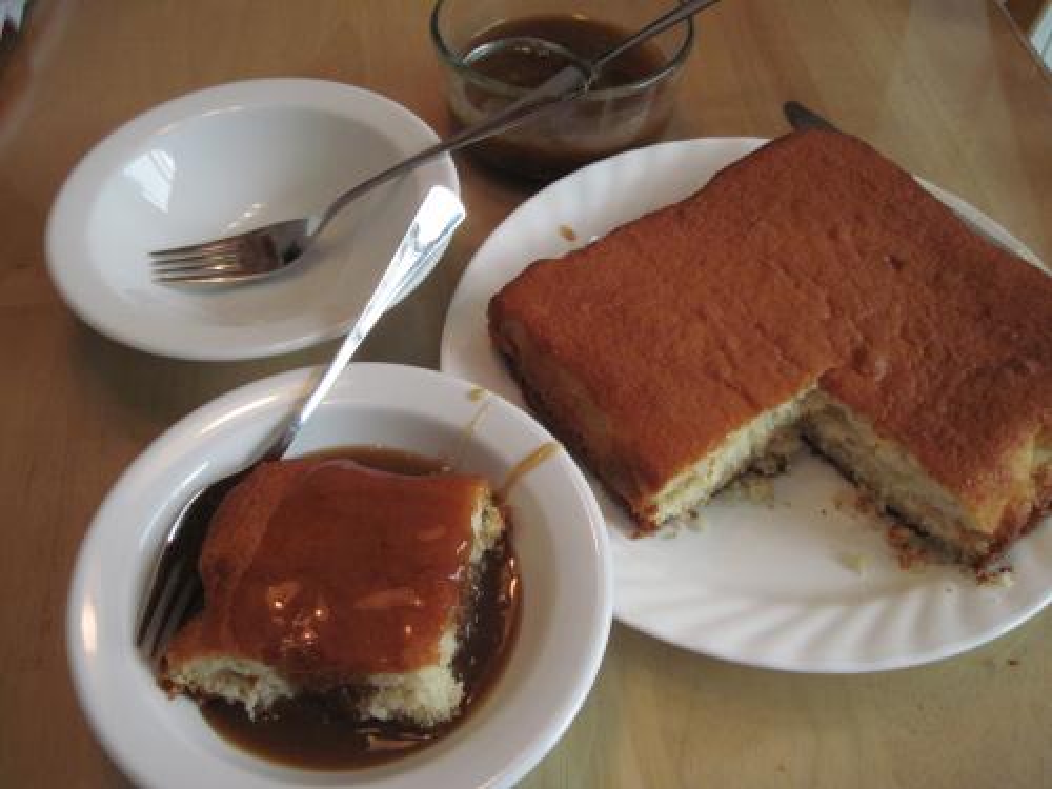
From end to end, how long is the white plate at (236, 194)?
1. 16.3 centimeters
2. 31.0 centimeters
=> 1
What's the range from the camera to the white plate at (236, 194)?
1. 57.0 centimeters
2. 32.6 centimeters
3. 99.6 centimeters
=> 1
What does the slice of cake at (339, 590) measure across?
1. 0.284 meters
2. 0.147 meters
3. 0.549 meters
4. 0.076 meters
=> 4
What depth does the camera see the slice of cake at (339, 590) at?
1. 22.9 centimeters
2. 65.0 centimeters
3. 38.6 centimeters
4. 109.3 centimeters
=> 3
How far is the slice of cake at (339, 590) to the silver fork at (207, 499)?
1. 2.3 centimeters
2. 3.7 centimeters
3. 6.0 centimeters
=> 3
